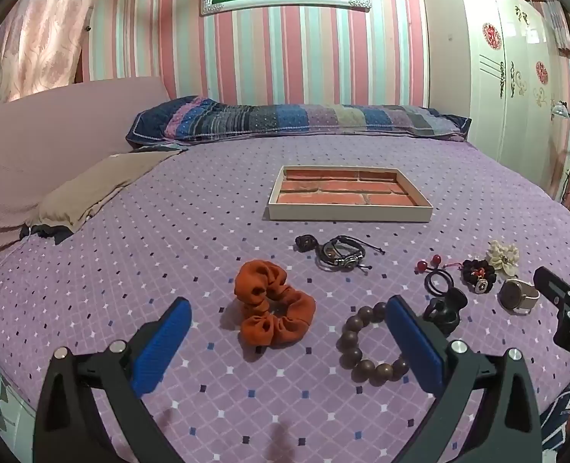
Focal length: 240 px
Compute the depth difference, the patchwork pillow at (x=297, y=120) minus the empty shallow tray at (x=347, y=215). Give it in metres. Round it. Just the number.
0.74
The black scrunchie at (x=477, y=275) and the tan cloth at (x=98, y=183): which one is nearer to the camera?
black scrunchie
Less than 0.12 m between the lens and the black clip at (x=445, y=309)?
no
